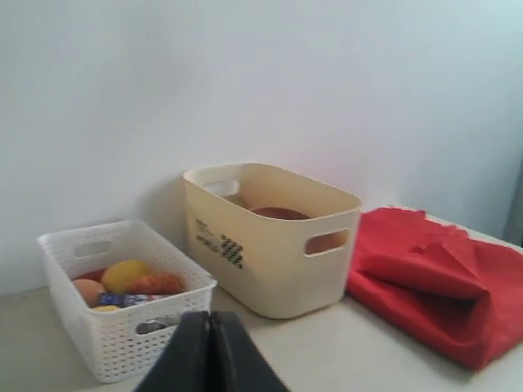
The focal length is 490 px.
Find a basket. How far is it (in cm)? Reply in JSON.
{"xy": [118, 353], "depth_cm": 48.5}
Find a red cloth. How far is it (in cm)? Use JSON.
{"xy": [454, 291], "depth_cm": 62.6}
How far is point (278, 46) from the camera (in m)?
0.741
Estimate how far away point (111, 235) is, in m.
0.667
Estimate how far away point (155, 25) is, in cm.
62.7
